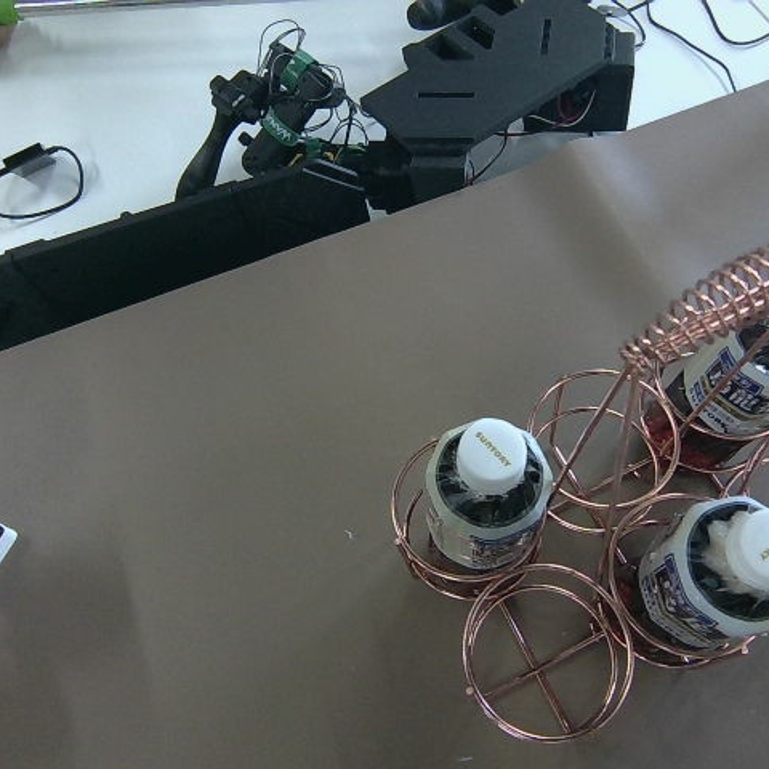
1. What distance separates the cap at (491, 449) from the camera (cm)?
I'd estimate 32.3 centimetres.
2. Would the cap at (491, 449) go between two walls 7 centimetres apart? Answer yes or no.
yes
